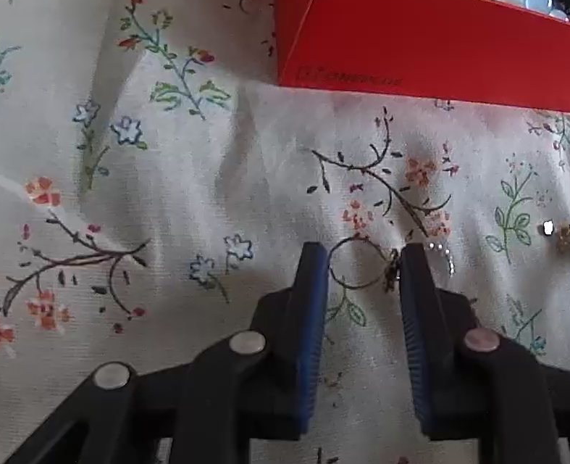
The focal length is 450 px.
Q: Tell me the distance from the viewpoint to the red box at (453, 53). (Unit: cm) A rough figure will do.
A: 14 centimetres, roughly.
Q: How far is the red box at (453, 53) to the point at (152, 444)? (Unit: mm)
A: Approximately 146 millimetres.
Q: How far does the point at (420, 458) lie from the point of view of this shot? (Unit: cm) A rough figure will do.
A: Maybe 12 centimetres.
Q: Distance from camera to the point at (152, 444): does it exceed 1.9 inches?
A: Yes
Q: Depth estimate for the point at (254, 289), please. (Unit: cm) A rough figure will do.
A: Maybe 13 centimetres.
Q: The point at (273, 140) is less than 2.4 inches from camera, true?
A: No
